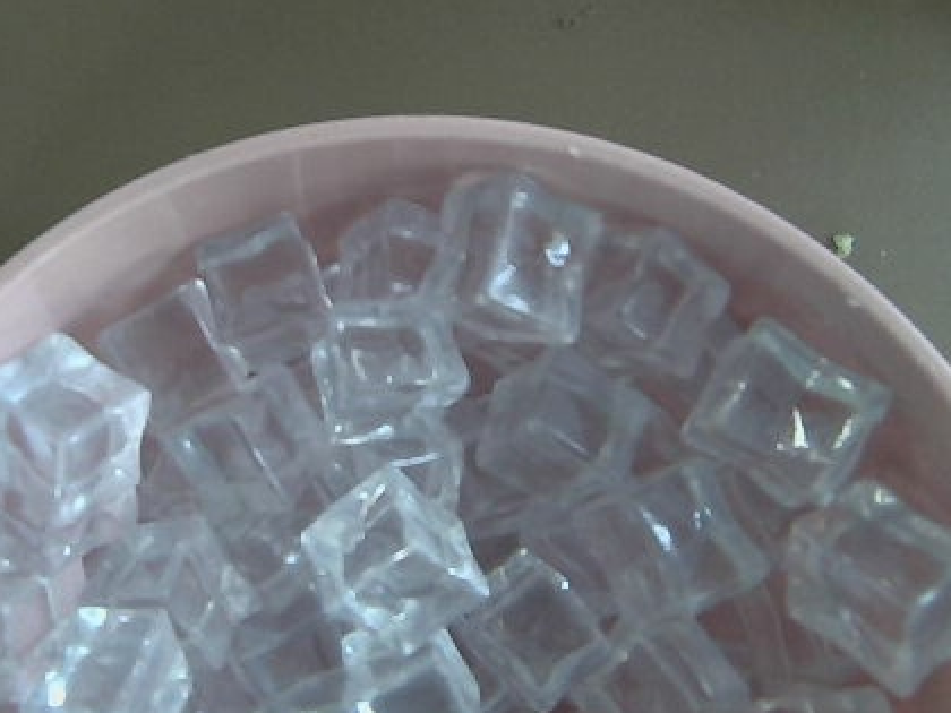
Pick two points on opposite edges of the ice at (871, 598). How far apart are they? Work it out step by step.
Real size ~ 2.6 cm
Opposite edges: (838, 643), (931, 520)
Size in the image = sqrt((931 - 838)**2 + (643 - 520)**2) = 154 px
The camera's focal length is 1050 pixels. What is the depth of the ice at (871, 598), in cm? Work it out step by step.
Depth = focal length * real size / size in the image = 1050 * 2.6 / 154 = 17.7 cm
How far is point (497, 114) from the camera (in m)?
0.258
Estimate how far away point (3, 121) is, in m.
0.263
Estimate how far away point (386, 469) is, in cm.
19.5
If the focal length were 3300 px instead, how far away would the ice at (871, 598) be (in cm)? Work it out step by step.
Depth = focal length * real size / size in the image = 3300 * 2.6 / 154 = 55.7 cm
